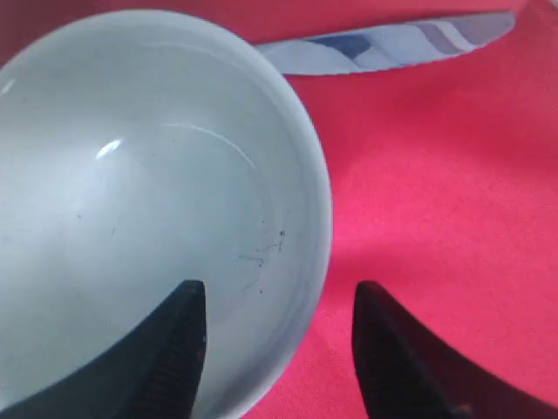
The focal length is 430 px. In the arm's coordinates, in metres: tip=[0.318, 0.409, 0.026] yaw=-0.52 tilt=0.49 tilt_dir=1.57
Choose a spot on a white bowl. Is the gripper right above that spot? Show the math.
White bowl: pixel (140, 201)
Going straight down, the gripper lands at: (282, 313)
Gap right in the picture ≈ -0.067 m
Gap up in the picture ≈ 0.032 m
Picture right, in the arm's axes = (cos(yaw), sin(yaw)) = (cos(-0.52), sin(-0.52)) = (0.868, -0.497)
Picture up, in the arm's axes = (-sin(yaw), cos(yaw)) = (0.497, 0.868)
Move = gap right * picture right + gap up * picture up = -0.067 * (0.868, -0.497) + 0.032 * (0.497, 0.868) = (-0.042, 0.061) m
New position = tip + move = (0.318, 0.409) + (-0.042, 0.061) = (0.276, 0.470) m
Length of the move = sqrt((-0.042)^2 + 0.061^2) = 0.074 m
Lined up (within 0.02 m)? 0.074 >= 0.02, so no
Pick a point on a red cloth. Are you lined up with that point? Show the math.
Red cloth: pixel (436, 175)
Going straight down, the gripper lands at: (282, 313)
Gap right in the picture ≈ 0.046 m
Gap up in the picture ≈ 0.042 m
Picture right, in the arm's axes = (cos(yaw), sin(yaw)) = (cos(-0.52), sin(-0.52)) = (0.868, -0.497)
Picture up, in the arm's axes = (-sin(yaw), cos(yaw)) = (0.497, 0.868)
Move = gap right * picture right + gap up * picture up = 0.046 * (0.868, -0.497) + 0.042 * (0.497, 0.868) = (0.061, 0.014) m
New position = tip + move = (0.318, 0.409) + (0.061, 0.014) = (0.379, 0.423) m
Length of the move = sqrt(0.061^2 + 0.014^2) = 0.063 m
Lined up (within 0.02 m)? 0.063 >= 0.02, so no
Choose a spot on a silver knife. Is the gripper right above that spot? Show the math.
Silver knife: pixel (384, 48)
Going straight down, the gripper lands at: (282, 313)
Gap right in the picture ≈ 0.027 m
Gap up in the picture ≈ 0.092 m
Picture right, in the arm's axes = (cos(yaw), sin(yaw)) = (cos(-0.52), sin(-0.52)) = (0.868, -0.497)
Picture up, in the arm's axes = (-sin(yaw), cos(yaw)) = (0.497, 0.868)
Move = gap right * picture right + gap up * picture up = 0.027 * (0.868, -0.497) + 0.092 * (0.497, 0.868) = (0.069, 0.066) m
New position = tip + move = (0.318, 0.409) + (0.069, 0.066) = (0.387, 0.475) m
Length of the move = sqrt(0.069^2 + 0.066^2) = 0.095 m
Lined up (within 0.02 m)? 0.095 >= 0.02, so no
